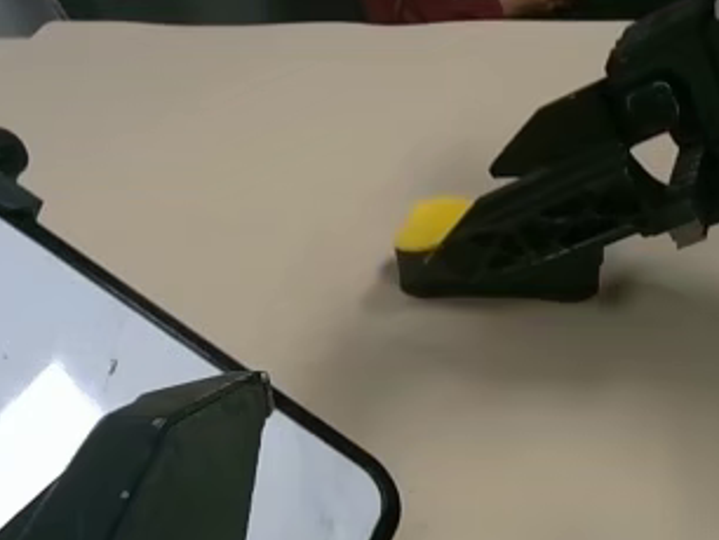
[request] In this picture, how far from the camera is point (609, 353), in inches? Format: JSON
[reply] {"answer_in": 11.4}
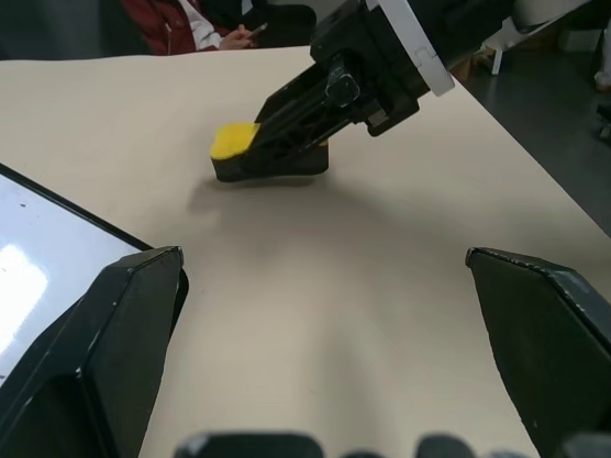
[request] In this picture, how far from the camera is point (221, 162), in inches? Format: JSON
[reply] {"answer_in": 10.0}
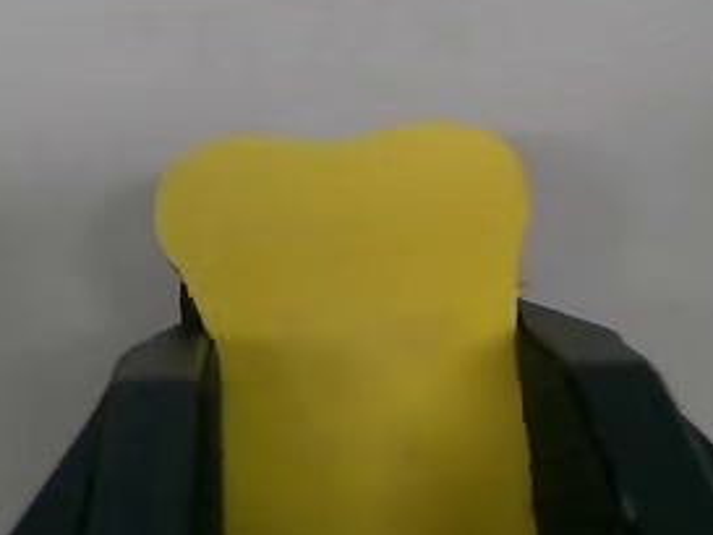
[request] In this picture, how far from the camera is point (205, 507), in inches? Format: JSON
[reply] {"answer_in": 2.9}
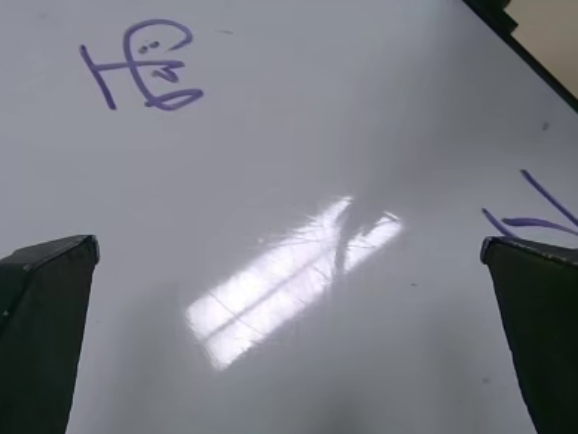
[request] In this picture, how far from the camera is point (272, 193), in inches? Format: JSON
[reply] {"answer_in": 7.3}
